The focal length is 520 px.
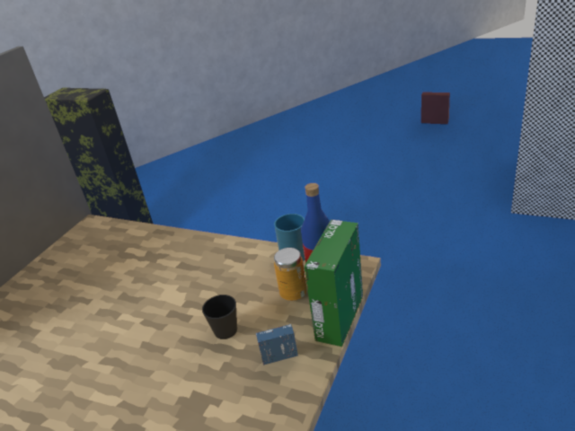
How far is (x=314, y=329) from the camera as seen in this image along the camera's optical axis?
3.810 ft

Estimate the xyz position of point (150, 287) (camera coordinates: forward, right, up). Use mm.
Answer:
(1423, -373, -197)

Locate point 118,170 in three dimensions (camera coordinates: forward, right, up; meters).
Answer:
(2.475, -0.803, 0.215)

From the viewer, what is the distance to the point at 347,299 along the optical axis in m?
1.154

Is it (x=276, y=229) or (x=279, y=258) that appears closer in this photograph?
(x=279, y=258)

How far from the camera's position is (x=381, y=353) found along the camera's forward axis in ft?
6.611

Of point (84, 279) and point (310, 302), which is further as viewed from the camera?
point (84, 279)

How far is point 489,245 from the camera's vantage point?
2.462m

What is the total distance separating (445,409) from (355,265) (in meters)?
0.894

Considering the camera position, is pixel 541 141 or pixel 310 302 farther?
pixel 541 141

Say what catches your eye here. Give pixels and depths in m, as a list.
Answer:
- mug [292,235]: 1.374 m
- box [277,344]: 1.122 m
- jar [290,274]: 1.252 m

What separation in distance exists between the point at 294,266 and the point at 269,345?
0.686 feet

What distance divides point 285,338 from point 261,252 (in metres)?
0.407

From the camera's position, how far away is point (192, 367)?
1168mm

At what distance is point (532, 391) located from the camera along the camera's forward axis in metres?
1.793

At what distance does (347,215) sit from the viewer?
282.2 centimetres

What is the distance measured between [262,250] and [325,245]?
1.367 feet

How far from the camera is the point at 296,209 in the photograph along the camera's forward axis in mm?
2941
